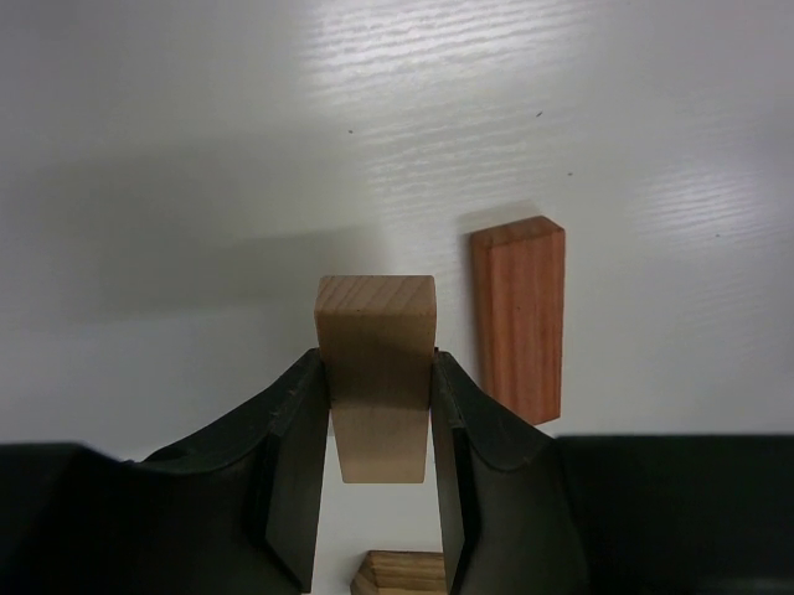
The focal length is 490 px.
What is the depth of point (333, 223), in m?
0.16
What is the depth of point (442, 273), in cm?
17.5
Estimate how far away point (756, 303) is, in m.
0.22
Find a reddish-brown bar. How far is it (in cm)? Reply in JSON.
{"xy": [516, 257], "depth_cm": 16.4}
